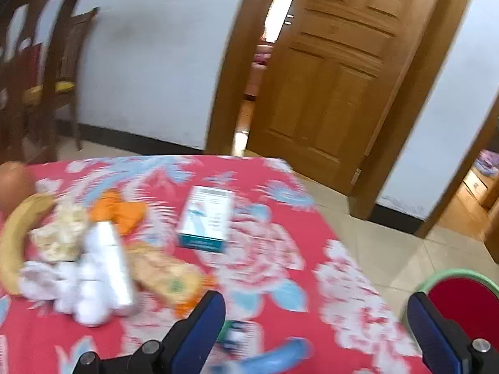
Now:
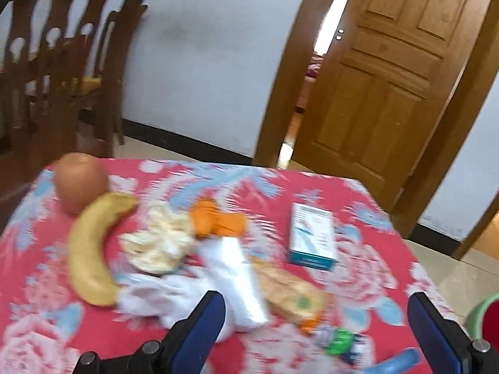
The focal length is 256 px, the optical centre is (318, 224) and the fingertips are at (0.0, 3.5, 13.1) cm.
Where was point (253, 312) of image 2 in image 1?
[119, 294]
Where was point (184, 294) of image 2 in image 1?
[67, 279]
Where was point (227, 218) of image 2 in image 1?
[126, 207]
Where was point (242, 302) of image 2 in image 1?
[110, 284]
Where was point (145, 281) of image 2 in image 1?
[34, 266]
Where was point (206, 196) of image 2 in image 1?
[115, 188]
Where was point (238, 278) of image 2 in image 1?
[107, 261]
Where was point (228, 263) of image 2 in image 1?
[100, 247]
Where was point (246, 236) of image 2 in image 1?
[144, 223]
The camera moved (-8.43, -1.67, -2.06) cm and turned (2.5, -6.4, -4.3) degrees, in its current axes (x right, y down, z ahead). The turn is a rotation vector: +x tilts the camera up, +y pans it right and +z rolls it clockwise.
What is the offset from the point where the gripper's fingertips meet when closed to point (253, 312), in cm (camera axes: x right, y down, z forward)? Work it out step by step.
Same point in image 1: (119, 294)
Lens distortion: too large to triangulate
Depth by eye ≈ 17.2 cm
Right of the camera ≈ -4.7 cm
Down from the camera ≈ 6.3 cm
Offset = (right, down, depth) - fingertips = (-4.7, 6.3, 17.2) - (0.0, 3.5, 13.1) = (-4.7, 2.8, 4.1) cm
Would the fingertips close on that exact spot? no
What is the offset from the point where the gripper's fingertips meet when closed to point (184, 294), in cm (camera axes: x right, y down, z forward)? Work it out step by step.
Same point in image 1: (67, 279)
Lens distortion: too large to triangulate
Depth by eye ≈ 15.3 cm
Right of the camera ≈ -9.1 cm
Down from the camera ≈ 4.8 cm
Offset = (right, down, depth) - fingertips = (-9.1, 4.8, 15.3) - (0.0, 3.5, 13.1) = (-9.1, 1.3, 2.2) cm
Would the fingertips close on that exact spot? no
